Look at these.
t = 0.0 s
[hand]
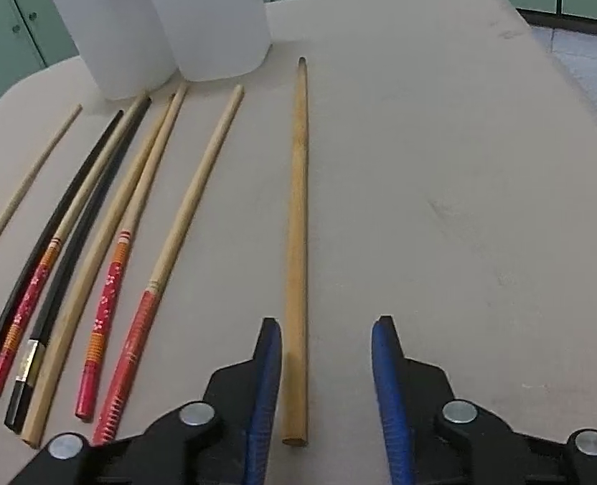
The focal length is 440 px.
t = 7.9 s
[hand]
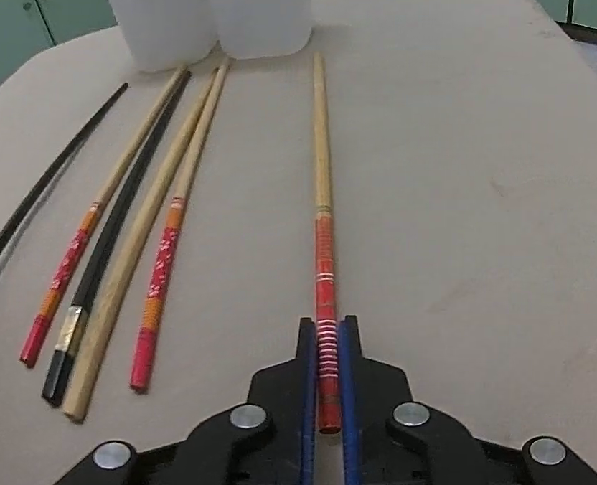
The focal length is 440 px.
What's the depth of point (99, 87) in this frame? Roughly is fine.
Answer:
32 cm
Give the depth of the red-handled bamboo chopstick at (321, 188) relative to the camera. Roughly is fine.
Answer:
18 cm
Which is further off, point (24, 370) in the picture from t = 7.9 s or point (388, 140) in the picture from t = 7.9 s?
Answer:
point (388, 140) in the picture from t = 7.9 s
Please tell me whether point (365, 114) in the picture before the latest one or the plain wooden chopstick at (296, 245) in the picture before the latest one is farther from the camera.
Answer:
point (365, 114) in the picture before the latest one
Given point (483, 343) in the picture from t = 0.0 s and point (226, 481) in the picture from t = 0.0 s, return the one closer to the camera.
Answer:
point (226, 481) in the picture from t = 0.0 s
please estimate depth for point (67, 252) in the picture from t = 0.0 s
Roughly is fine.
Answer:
20 cm
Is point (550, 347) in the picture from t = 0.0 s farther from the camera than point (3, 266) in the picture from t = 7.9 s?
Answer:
no
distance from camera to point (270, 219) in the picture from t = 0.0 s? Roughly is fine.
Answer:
18 cm
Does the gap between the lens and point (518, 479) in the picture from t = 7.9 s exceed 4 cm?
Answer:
yes
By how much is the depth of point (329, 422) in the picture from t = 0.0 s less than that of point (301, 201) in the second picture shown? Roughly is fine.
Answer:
6 cm
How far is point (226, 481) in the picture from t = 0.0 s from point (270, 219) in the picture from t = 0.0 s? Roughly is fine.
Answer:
13 cm
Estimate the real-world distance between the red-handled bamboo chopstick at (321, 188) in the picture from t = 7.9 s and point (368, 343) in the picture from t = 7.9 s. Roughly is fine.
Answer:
7 cm
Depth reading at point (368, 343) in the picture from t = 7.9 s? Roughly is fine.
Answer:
13 cm
